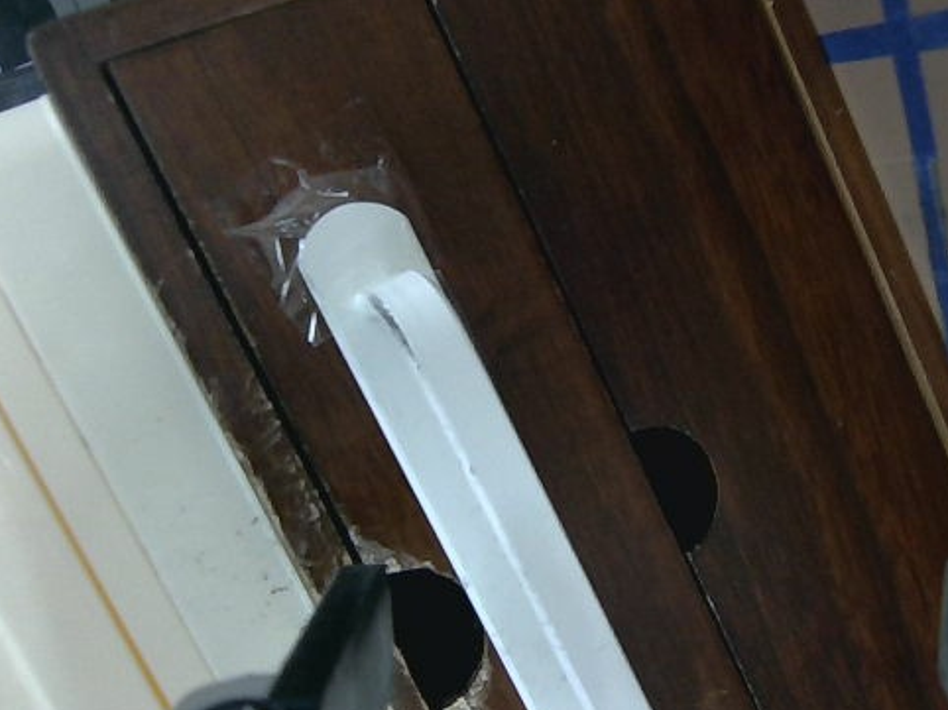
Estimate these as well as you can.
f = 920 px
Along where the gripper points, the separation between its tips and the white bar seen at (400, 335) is 5.7 centimetres.
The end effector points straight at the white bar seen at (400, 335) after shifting 5.8 centimetres to the left and 2.8 centimetres up.
